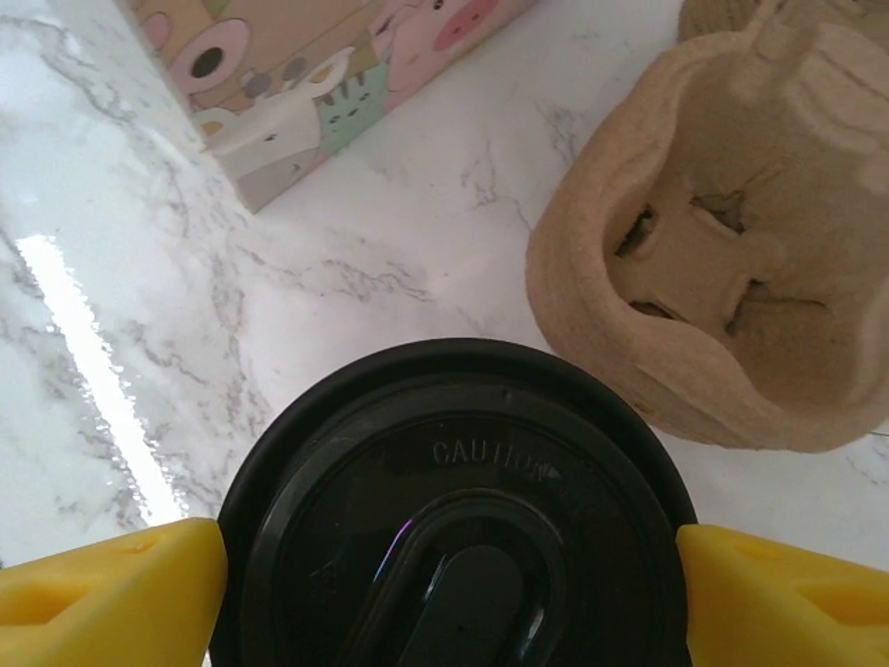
If the black lid @ column 459, row 459 and the brown cup carrier @ column 723, row 277 were slid sideways until both sat on one line of sight from the camera, which would be hidden behind the other, the brown cup carrier @ column 723, row 277 or the black lid @ column 459, row 459? the brown cup carrier
Slicing the image top to bottom at a point between the brown cup carrier @ column 723, row 277 and the black lid @ column 459, row 459, would the brown cup carrier @ column 723, row 277 be in the right or left half? right
Which gripper side, right or left, should face the brown cup carrier @ column 723, row 277 for a sideways push, as the camera sees it? right
If objects in the photo were listed from top to bottom, which of the black lid @ column 459, row 459 or the brown cup carrier @ column 723, row 277 would come earlier? the brown cup carrier
